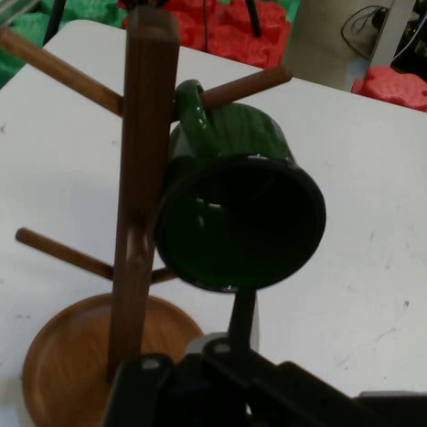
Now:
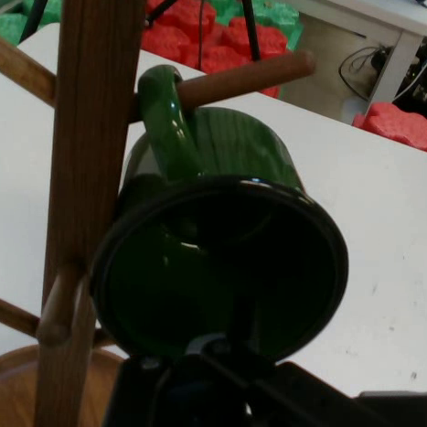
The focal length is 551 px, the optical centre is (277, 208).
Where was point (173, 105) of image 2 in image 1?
[198, 108]
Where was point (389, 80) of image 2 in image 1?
[387, 42]
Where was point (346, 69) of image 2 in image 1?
[347, 30]
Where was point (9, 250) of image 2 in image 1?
[65, 223]
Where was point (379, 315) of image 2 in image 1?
[377, 257]
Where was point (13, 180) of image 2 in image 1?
[59, 165]
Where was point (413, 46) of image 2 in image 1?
[408, 6]
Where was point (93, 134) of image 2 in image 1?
[148, 133]
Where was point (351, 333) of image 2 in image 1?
[353, 273]
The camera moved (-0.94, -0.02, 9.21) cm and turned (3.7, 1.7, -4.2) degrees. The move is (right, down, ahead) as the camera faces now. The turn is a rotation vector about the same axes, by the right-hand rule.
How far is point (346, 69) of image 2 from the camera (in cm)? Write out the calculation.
Same point in image 1: (347, 30)
Lens distortion: small
Without the rotation = (347, 30) rotated by (-3.7, -1.7, 4.2) degrees = (341, 74)
Shift in x = 341 - 346 = -5 px, too small to triangulate
Estimated depth ≈ 236.9 cm
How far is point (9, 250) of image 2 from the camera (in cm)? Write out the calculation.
Same point in image 1: (65, 223)
Lens distortion: small
Without the rotation = (65, 223) rotated by (-3.7, -1.7, 4.2) degrees = (44, 243)
Shift in x = 44 - 9 = 35 px
Pixels from centre = 44 - 277 = -233 px
Depth = (focal length * move right - pixels from centre * move ahead) / shift = (551 * (-0.94) - (-233) * 9.21) / 35 = (-517.94 - (-2145.93)) / 35 = 1627.99 / 35 = 46.5 cm
